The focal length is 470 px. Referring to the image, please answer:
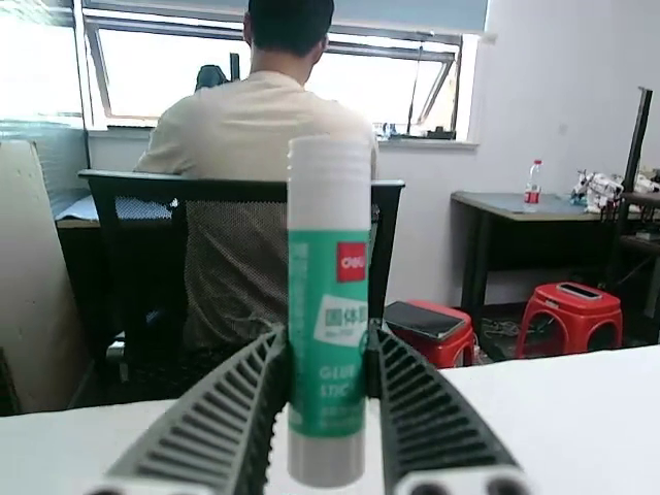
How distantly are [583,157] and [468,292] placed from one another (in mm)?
912

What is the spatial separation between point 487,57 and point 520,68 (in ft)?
0.59

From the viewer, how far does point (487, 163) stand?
2318 mm

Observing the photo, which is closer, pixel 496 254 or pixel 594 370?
pixel 594 370

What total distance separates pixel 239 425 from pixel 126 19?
85.39 inches

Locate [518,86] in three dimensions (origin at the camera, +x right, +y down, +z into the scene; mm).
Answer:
(941, -745, 2238)

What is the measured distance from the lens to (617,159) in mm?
2415

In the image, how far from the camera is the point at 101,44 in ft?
6.23

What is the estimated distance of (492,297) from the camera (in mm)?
2369

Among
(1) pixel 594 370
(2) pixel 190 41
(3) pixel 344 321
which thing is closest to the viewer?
(3) pixel 344 321

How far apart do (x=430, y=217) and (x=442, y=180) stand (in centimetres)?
18.7

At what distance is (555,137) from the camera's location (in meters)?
2.34

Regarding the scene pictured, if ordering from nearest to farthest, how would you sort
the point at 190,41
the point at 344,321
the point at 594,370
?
the point at 344,321
the point at 594,370
the point at 190,41

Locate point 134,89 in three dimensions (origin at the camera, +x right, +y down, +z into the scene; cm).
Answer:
(-77.9, -64.3, 197.0)

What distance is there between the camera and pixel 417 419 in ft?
0.31

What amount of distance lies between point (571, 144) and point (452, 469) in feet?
8.71

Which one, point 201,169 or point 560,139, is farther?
point 560,139

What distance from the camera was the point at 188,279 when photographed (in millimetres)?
809

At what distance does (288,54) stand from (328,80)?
1.36m

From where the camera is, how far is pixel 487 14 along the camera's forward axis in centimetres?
211.0

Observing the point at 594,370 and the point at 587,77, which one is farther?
the point at 587,77

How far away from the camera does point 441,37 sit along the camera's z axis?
2132mm

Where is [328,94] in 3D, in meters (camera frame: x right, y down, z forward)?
(0.036, -0.677, 2.141)
